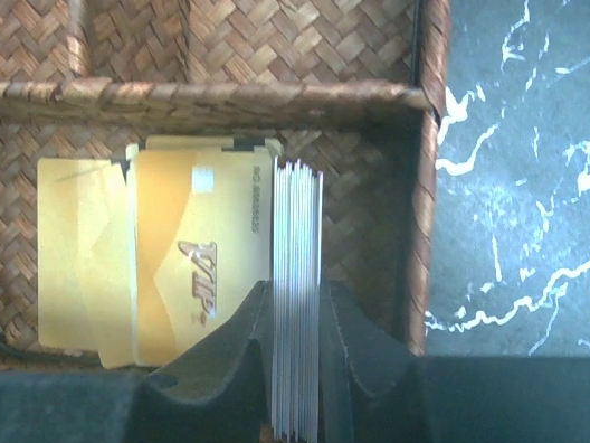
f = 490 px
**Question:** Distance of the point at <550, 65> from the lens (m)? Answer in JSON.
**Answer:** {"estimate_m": 0.181}

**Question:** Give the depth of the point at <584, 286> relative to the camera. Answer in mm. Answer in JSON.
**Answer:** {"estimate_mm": 185}

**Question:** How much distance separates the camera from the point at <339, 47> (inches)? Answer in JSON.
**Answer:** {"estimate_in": 7.6}

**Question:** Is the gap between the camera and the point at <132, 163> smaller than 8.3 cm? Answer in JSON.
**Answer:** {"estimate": false}

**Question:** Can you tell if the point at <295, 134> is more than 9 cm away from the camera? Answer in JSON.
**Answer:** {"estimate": true}

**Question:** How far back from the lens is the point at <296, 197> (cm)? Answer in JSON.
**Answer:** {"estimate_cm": 14.4}

